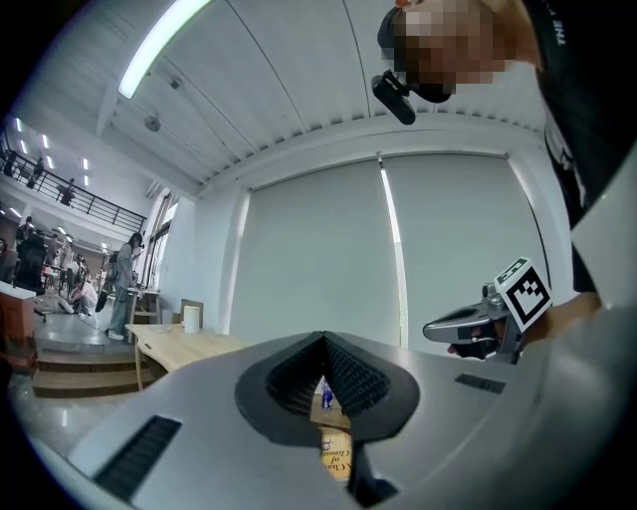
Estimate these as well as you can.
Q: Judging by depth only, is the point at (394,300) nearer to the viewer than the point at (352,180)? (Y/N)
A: Y.
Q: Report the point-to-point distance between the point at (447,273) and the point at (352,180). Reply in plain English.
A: That's roughly 1.23 metres.
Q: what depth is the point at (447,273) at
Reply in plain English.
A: 0.99 metres or so.
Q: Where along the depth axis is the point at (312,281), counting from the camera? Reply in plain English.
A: Maybe 1.34 metres.
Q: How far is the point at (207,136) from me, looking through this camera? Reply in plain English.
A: The depth is 1.27 metres.
